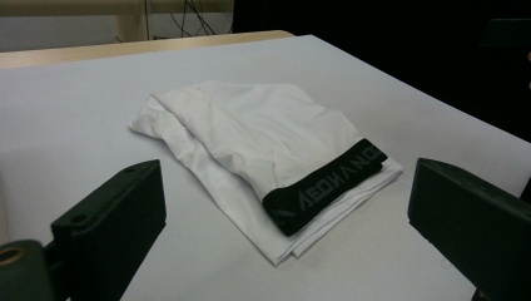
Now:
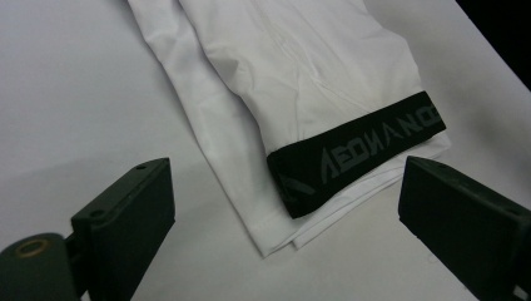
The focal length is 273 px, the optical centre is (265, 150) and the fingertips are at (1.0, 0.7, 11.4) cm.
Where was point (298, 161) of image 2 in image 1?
[280, 199]
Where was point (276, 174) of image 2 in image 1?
[269, 211]
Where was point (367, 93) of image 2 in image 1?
[324, 151]
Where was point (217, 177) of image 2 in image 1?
[234, 223]
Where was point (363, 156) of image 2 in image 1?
[329, 189]
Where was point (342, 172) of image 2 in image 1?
[316, 202]
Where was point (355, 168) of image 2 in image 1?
[325, 198]
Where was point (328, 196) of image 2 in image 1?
[309, 218]
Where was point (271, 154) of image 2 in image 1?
[263, 201]
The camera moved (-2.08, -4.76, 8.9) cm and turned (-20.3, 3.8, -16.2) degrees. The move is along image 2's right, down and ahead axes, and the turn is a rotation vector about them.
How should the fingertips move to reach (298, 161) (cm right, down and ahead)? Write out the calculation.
In image 1: (280, 199)
Lens distortion: small
Without the rotation = (280, 199) rotated by (20.3, -3.8, 16.2) degrees = (261, 102)
Disparity in y = 102 - 161 = -59 px
Pixels from centre = 102 - 150 = -48 px
Depth = (focal length · move down - pixels from centre · move ahead) / disparity = (273 · (-4.76) - (-48) · 8.9) / (-59) = (-1299.48 - (-427.2)) / (-59) = -872.28 / (-59) = 14.8 cm
Right of the camera = (x - centre x) · depth / focal length = (298 - 265) · 14.8 / 273 = 1.8 cm
Down from the camera = (y - centre y) · depth / focal length = (161 - 150) · 14.8 / 273 = 0.6 cm
From the fingertips = (right, down, depth) - fingertips = (1.8, 0.6, 14.8) - (1.0, 0.7, 11.4) = (0.8, -0.1, 3.4) cm
Between the fingers? no
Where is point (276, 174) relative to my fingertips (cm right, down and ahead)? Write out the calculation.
In image 1: (269, 211)
Lens distortion: small
Without the rotation = (269, 211) rotated by (20.3, -3.8, 16.2) degrees = (248, 110)
Disparity in y = 110 - 174 = -64 px
Pixels from centre = 110 - 150 = -40 px
Depth = (focal length · move down - pixels from centre · move ahead) / disparity = (273 · (-4.76) - (-40) · 8.9) / (-64) = (-1299.48 - (-356)) / (-64) = -943.48 / (-64) = 14.7 cm
Right of the camera = (x - centre x) · depth / focal length = (276 - 265) · 14.7 / 273 = 0.6 cm
Down from the camera = (y - centre y) · depth / focal length = (174 - 150) · 14.7 / 273 = 1.3 cm
From the fingertips = (right, down, depth) - fingertips = (0.6, 1.3, 14.7) - (1.0, 0.7, 11.4) = (-0.4, 0.6, 3.3) cm
Between the fingers? no
